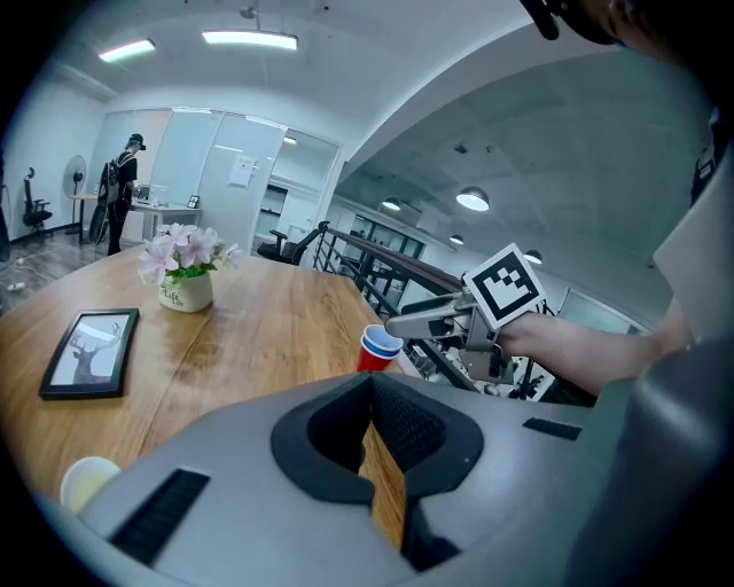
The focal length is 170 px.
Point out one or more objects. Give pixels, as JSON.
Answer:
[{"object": "yellow cup", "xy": [88, 482]}]

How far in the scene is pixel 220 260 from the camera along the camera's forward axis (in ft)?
1.047

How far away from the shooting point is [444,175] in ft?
11.640

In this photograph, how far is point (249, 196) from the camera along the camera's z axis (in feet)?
7.359

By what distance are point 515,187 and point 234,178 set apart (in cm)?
526.0

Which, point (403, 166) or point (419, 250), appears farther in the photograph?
point (419, 250)

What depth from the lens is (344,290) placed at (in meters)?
0.742

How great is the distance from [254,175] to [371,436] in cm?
331.6

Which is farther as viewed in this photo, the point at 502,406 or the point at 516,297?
the point at 516,297

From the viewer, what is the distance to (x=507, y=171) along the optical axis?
239.1cm

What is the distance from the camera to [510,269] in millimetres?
146

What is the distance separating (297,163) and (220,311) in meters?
4.969

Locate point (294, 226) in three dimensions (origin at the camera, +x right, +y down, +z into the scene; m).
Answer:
(-2.083, -1.820, 4.584)

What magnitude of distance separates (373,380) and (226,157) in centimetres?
351.0

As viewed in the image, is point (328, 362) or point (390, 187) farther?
point (390, 187)

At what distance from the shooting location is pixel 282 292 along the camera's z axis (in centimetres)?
52.5

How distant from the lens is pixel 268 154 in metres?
2.099

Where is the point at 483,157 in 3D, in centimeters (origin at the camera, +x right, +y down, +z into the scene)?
(217.0, -247.2, 239.3)
